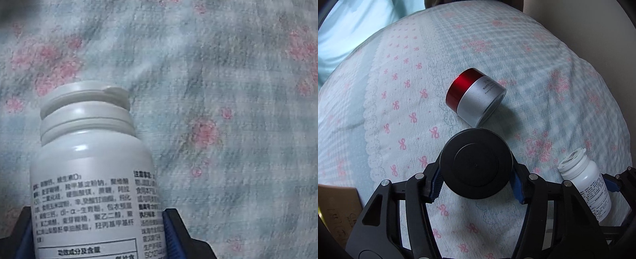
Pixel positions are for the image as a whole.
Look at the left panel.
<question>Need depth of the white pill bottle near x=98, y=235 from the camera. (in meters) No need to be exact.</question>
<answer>approx. 0.08 m</answer>
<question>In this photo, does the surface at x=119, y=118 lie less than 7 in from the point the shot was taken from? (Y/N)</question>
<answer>Y</answer>
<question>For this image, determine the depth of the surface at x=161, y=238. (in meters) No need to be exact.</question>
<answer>approx. 0.09 m</answer>
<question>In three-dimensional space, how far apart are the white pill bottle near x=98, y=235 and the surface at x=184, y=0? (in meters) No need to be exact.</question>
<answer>approx. 0.14 m</answer>
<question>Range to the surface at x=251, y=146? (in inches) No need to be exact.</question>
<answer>approx. 6 in</answer>
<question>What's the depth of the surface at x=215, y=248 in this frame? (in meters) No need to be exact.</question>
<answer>approx. 0.13 m</answer>
